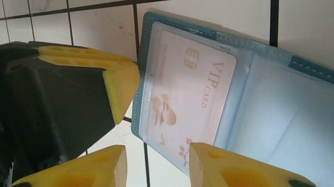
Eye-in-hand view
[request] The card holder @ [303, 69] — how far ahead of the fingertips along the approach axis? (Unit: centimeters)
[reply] 3.5 cm from the fingertips.
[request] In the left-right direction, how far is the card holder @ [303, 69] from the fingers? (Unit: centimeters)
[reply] For the card holder @ [303, 69]: 6.9 cm right.
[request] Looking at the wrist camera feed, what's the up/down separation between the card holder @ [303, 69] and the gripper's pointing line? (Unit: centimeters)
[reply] Just 1.9 cm up.
